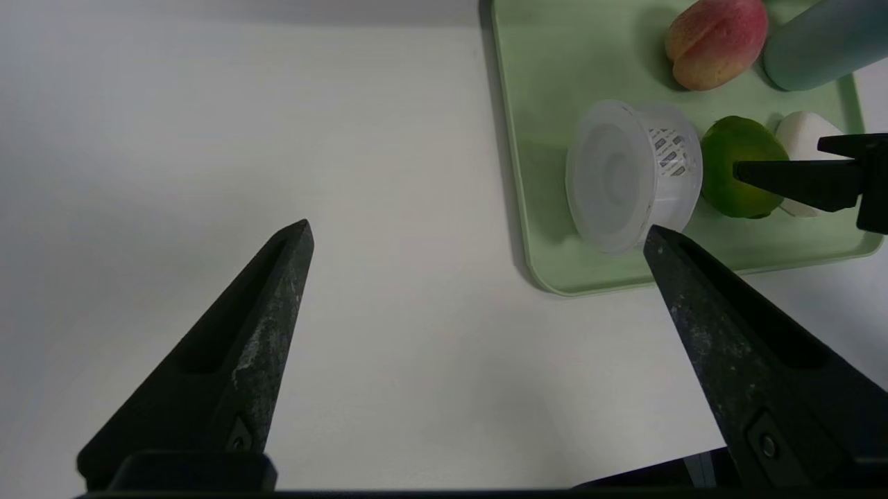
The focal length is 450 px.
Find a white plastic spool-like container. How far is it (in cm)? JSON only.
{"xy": [633, 179], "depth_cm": 27.9}
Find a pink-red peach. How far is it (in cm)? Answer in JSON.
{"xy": [716, 35], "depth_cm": 34.4}
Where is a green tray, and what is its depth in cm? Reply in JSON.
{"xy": [581, 53], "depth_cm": 38.3}
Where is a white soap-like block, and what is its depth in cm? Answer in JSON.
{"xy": [803, 127], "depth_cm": 40.1}
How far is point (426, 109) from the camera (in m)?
0.343
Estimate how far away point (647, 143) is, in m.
0.263
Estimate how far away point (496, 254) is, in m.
0.342
